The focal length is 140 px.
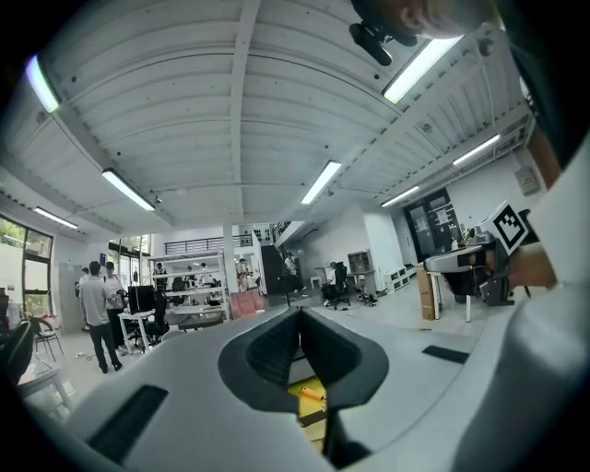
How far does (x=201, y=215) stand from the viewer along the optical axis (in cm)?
323.7

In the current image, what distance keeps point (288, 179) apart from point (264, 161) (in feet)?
2.228

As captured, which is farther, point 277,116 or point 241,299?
point 241,299

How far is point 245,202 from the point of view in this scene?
10.305ft

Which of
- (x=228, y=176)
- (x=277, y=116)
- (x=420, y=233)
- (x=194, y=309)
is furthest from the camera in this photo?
(x=420, y=233)

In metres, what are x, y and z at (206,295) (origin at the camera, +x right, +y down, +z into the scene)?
(-3.007, 1.926, 3.967)

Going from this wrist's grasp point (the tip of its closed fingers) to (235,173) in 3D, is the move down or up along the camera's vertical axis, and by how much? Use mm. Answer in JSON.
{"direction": "up", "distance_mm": 1009}

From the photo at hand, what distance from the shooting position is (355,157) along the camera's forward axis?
2.206 meters

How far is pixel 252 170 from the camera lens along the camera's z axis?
215.0 centimetres

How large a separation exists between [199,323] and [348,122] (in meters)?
3.428

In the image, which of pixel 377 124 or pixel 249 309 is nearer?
pixel 377 124

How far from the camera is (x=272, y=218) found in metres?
3.995

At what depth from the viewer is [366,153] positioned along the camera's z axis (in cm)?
207.3

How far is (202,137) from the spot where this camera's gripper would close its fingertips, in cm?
214.0

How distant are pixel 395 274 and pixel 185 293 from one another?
17.553ft

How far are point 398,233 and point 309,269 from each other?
4.010 metres

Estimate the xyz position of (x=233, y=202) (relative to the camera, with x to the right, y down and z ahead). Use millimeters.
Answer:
(-1483, -819, 3023)

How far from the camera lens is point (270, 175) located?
2404 millimetres

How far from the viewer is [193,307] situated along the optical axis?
2.615m

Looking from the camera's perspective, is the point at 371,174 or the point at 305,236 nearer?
the point at 371,174

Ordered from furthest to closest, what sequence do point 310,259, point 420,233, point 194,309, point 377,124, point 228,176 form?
point 310,259 > point 420,233 > point 194,309 > point 228,176 > point 377,124

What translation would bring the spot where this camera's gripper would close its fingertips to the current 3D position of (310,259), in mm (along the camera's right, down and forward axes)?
(562, 945, 6135)

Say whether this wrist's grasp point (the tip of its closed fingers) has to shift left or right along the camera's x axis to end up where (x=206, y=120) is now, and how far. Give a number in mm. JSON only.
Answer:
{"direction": "left", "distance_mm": 1023}

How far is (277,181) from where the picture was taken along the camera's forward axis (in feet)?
8.539

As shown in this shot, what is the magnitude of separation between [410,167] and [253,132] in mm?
3425

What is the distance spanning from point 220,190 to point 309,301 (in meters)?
3.564

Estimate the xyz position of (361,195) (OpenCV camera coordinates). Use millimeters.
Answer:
(1903, -1238, 3838)
